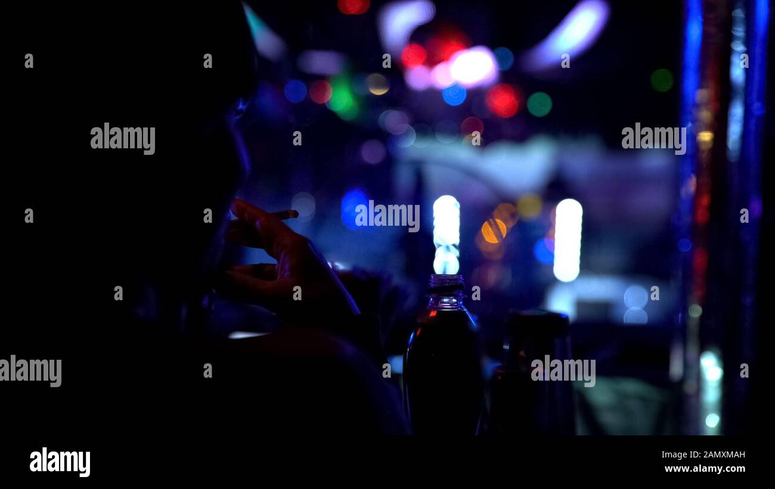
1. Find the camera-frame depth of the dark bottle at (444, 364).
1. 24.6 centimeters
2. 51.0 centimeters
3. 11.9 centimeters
2
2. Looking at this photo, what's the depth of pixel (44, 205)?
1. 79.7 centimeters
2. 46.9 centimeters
2
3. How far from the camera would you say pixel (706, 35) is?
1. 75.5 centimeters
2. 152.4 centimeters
1
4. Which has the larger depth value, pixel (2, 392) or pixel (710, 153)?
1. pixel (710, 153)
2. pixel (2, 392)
1
